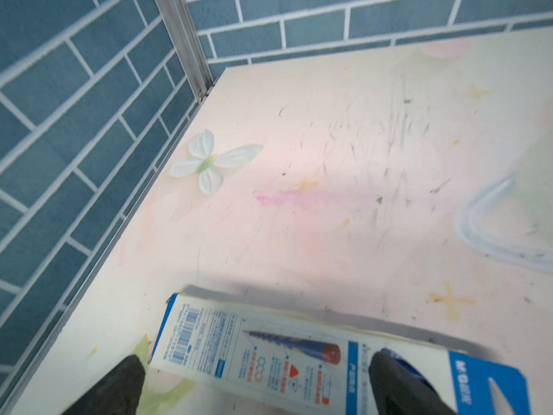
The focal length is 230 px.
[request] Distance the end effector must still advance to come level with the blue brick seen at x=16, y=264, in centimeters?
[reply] about 12.4 cm
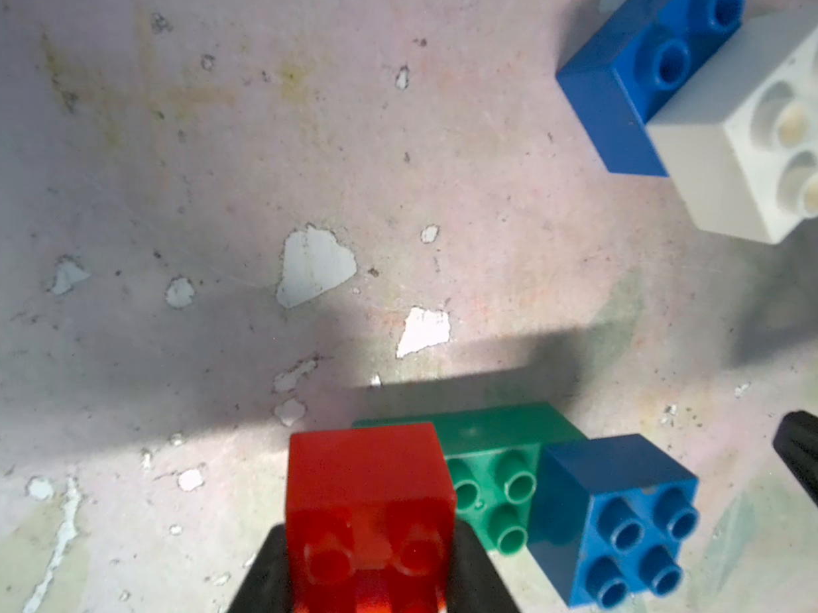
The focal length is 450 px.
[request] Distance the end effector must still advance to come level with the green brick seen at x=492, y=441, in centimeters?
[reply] about 2.4 cm
